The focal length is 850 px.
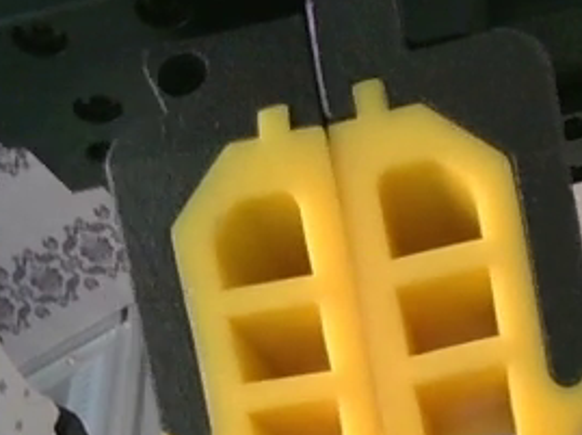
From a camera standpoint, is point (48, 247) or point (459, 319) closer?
point (459, 319)

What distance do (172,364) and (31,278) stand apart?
0.770 metres

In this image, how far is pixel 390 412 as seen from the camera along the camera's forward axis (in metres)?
0.093

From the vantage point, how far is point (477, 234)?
101mm

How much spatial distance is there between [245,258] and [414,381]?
2.6 centimetres

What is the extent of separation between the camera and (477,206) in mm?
96

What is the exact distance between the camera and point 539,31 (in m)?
0.124

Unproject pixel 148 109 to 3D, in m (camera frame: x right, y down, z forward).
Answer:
(-0.020, -0.015, 0.127)

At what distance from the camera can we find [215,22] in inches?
4.53

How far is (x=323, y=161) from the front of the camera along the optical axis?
9.9 cm

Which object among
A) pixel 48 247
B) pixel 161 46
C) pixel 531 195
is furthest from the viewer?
pixel 48 247

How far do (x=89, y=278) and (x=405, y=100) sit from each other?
30.30 inches

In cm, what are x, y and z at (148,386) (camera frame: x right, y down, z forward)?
(-12.1, 14.5, 73.2)

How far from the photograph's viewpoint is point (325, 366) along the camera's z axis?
4.23 inches

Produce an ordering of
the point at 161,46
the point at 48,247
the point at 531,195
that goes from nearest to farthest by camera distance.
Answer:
the point at 531,195
the point at 161,46
the point at 48,247

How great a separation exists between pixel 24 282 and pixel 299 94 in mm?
778

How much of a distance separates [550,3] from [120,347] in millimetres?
730

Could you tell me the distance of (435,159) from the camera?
3.78 inches

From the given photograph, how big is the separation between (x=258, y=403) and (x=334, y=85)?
3.7 centimetres

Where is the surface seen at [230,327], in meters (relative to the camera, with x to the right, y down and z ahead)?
(-0.007, 0.013, 0.098)

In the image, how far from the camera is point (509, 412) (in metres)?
0.101

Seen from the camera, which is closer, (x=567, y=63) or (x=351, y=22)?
(x=351, y=22)

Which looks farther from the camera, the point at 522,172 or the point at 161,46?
the point at 161,46
